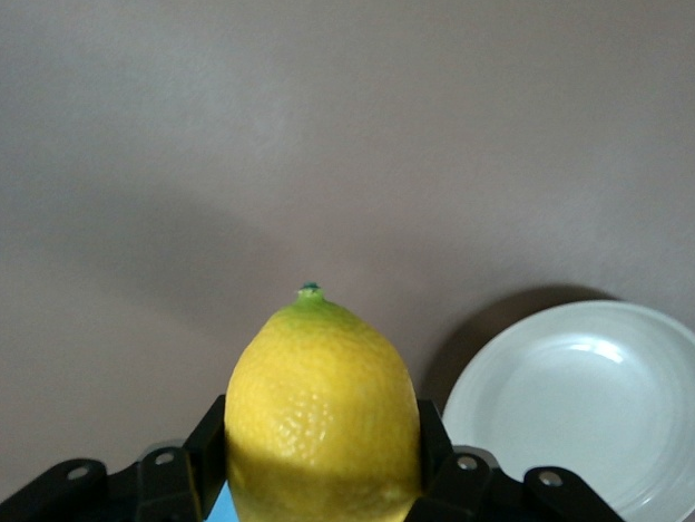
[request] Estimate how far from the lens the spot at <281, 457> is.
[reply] 11.9 centimeters.
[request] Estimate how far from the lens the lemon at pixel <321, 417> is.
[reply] 12.2 centimeters.
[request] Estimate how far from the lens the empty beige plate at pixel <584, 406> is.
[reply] 30.1 centimeters.
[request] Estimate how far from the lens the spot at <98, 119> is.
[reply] 28.0 centimeters.
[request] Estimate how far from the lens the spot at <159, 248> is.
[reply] 29.5 centimeters.
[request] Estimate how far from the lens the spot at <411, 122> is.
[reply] 27.8 centimeters.
